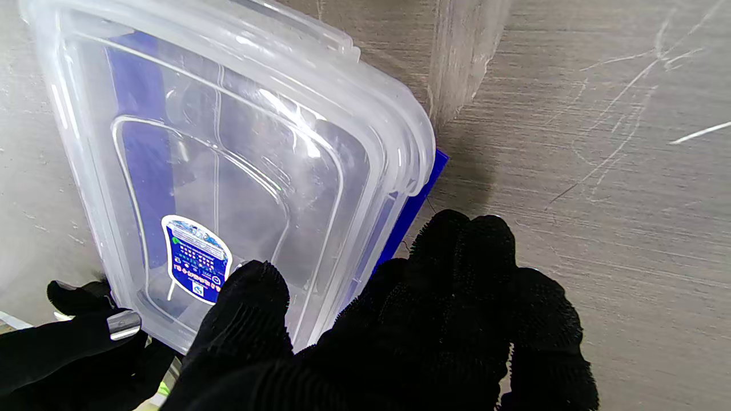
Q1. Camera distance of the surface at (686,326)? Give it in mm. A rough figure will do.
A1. 165 millimeters

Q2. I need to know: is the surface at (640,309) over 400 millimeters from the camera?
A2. no

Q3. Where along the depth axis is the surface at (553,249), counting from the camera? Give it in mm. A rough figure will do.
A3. 167 millimeters

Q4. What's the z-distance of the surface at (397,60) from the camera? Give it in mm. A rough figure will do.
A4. 139 millimeters

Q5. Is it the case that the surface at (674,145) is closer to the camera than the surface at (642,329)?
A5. yes

